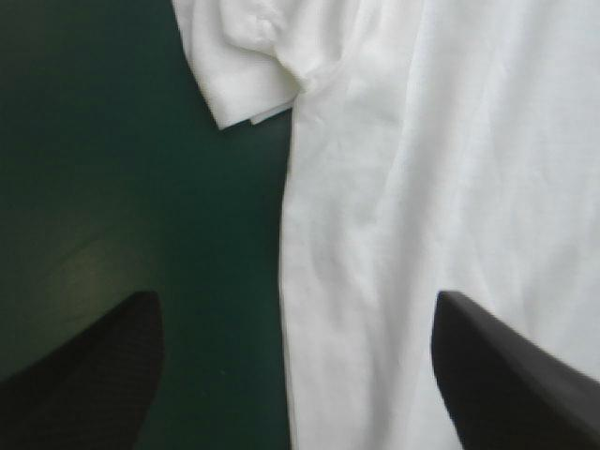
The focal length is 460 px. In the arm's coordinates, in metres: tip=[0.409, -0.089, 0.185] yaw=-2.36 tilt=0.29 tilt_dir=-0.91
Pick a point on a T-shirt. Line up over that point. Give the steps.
T-shirt: at (444, 169)
Where the gripper would land: (291, 251)
Offset right in the picture ≈ 0.076 m
Offset up in the picture ≈ 0.038 m
Picture right, in the arm's axes = (cos(yaw), sin(yaw)) = (cos(-2.36), sin(-2.36)) = (-0.710, -0.704)
Picture up, in the arm's axes = (-sin(yaw), cos(yaw)) = (0.704, -0.710)
Move = offset right * picture right + offset up * picture up = 0.076 * (-0.710, -0.704) + 0.038 * (0.704, -0.710) = (-0.027, -0.080) m
Target = tip + move = (0.409, -0.089) + (-0.027, -0.080) = (0.382, -0.169) m
Distance to move = sqrt((-0.027)^2 + (-0.080)^2) = 0.084 m
Lined up already (within 0.02 m)? 0.084 >= 0.02, so no
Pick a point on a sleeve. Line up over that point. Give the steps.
Sleeve: at (245, 84)
Where the gripper would land: (291, 251)
Offset right in the picture ≈ -0.019 m
Offset up in the picture ≈ 0.081 m
Picture right, in the arm's axes = (cos(yaw), sin(yaw)) = (cos(-2.36), sin(-2.36)) = (-0.710, -0.704)
Picture up, in the arm's axes = (-sin(yaw), cos(yaw)) = (0.704, -0.710)
Move = offset right * picture right + offset up * picture up = -0.019 * (-0.710, -0.704) + 0.081 * (0.704, -0.710) = (0.071, -0.044) m
Target = tip + move = (0.409, -0.089) + (0.071, -0.044) = (0.480, -0.133) m
Distance to move = sqrt(0.071^2 + (-0.044)^2) = 0.084 m
Lined up already (within 0.02 m)? 0.084 >= 0.02, so no
